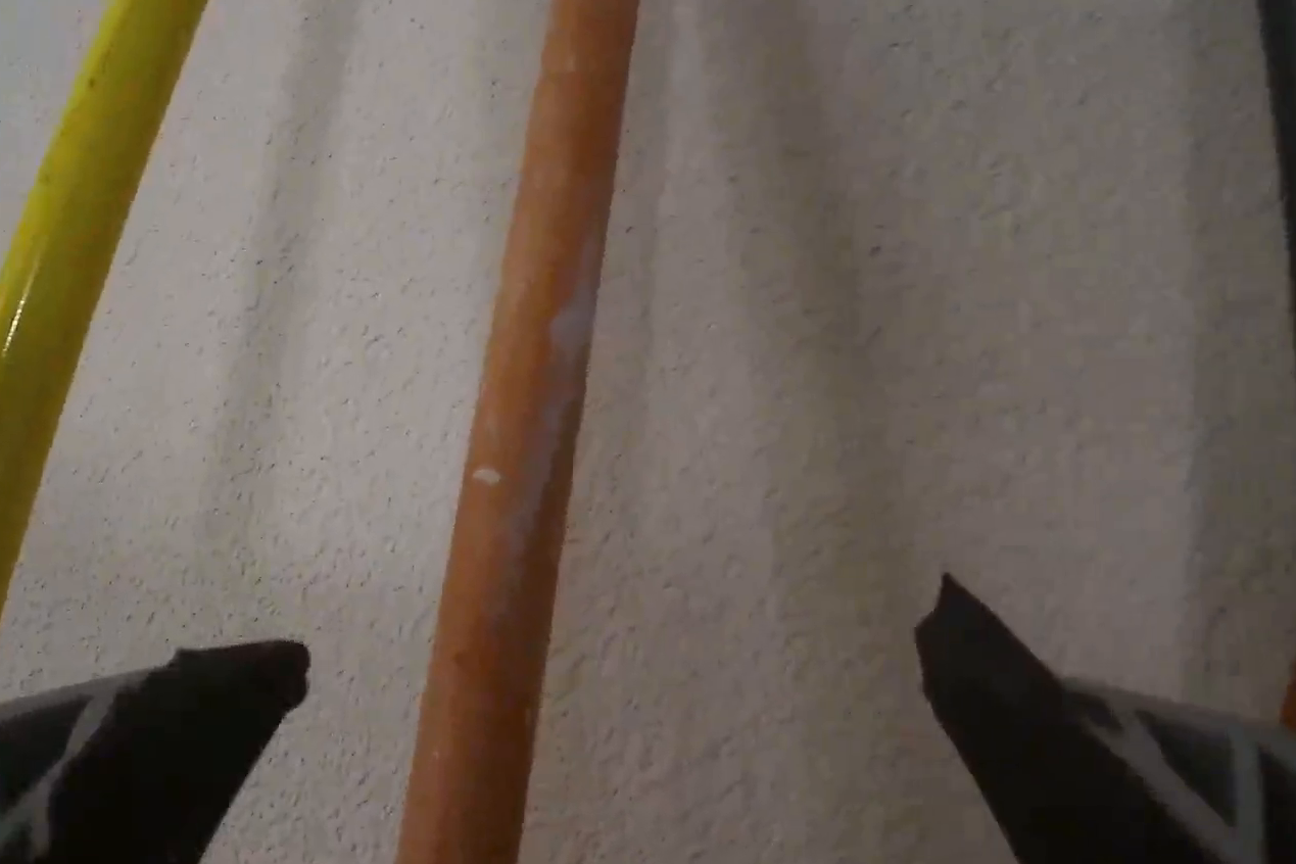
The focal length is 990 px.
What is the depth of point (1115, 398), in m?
0.251
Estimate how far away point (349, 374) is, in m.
0.313
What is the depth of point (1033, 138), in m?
0.270
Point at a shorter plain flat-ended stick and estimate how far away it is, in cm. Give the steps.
Pixel: (490, 650)
Endpoints: (453, 529), (560, 545)
Apparent size = √((560 − 453)² + (545 − 529)²) = 108 px
Real size ≈ 2.3 cm
Depth = focal length × real size ÷ apparent size = 990 × 2.3 ÷ 108 = 21.1 cm
